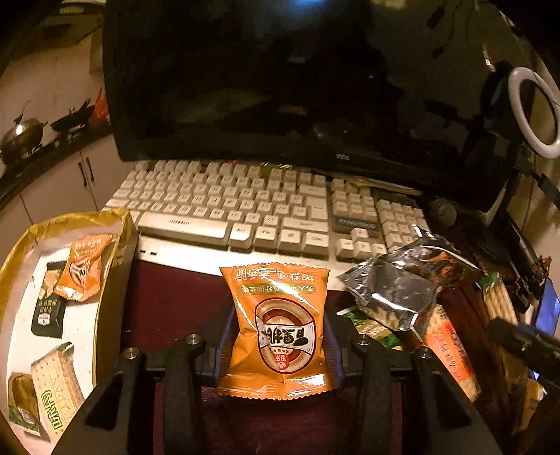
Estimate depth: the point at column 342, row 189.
approx. 10.2 inches
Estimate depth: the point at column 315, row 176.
approx. 10.5 inches
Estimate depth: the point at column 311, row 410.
approx. 4.3 inches
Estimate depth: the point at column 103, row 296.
approx. 4.2 inches
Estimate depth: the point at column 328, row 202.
approx. 10.0 inches
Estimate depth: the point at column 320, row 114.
approx. 9.1 inches
